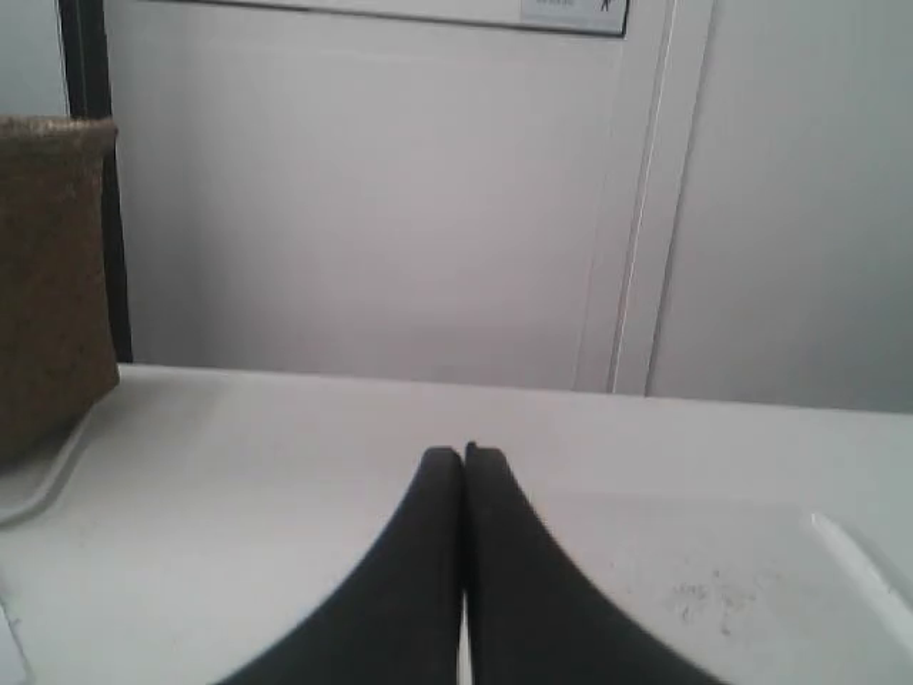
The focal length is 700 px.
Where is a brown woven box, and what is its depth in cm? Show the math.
Location: (50, 271)
Edges: (58, 119), (58, 430)
Size in the image = 430 − 119 = 311 px
Physical size ≈ 25.3 cm
Depth = focal length × physical size / size in the image = 700 × 25.3 / 311 = 56.9 cm
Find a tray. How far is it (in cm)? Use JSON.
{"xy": [842, 550], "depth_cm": 52.2}
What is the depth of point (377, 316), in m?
1.073
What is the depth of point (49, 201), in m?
0.514
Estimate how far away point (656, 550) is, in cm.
51.3
